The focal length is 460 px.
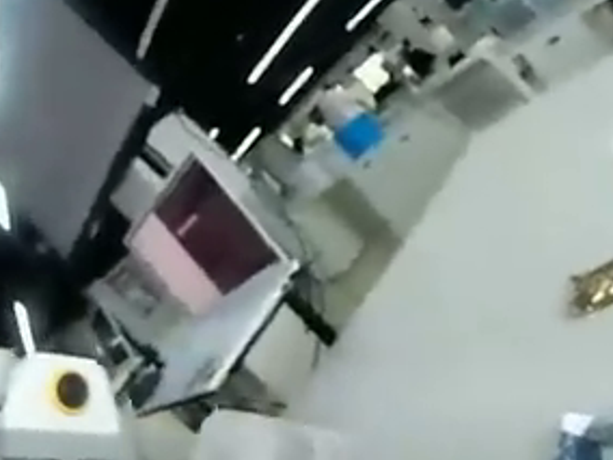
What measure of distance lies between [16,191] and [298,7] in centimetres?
424.2

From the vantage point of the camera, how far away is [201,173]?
27.92 inches

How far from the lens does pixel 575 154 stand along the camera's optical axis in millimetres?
612

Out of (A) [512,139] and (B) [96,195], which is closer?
(B) [96,195]

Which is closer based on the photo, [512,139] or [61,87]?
[61,87]

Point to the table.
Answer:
(486, 353)

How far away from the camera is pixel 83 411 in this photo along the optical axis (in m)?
0.225

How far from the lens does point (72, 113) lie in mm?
645

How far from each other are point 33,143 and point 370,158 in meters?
2.457

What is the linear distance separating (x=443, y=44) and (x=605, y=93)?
390.2cm

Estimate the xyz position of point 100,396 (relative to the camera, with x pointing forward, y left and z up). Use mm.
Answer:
(239, 123, -95)

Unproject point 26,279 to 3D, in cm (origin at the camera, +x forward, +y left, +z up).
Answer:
(356.6, 250.6, -34.3)

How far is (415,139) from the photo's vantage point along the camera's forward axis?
2.712 meters

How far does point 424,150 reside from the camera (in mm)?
2708

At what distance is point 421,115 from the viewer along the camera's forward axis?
2.598 m

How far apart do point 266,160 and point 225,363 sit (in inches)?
176.92

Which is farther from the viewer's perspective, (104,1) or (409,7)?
(409,7)

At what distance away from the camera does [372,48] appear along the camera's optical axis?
14.779 ft
